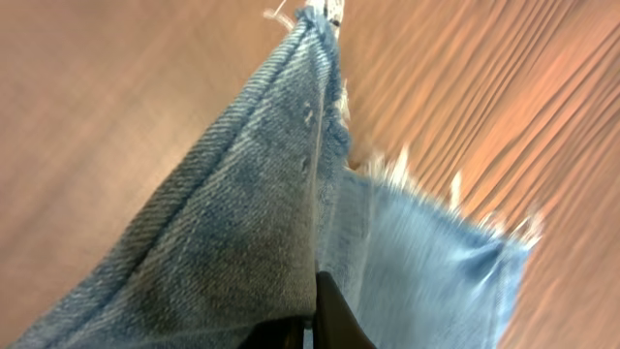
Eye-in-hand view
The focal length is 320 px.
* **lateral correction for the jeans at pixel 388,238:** right
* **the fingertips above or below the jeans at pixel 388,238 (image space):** below
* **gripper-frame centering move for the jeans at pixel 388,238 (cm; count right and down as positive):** 5.3, 5.3
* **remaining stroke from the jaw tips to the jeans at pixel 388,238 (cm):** 9.8
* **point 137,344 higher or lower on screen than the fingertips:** lower
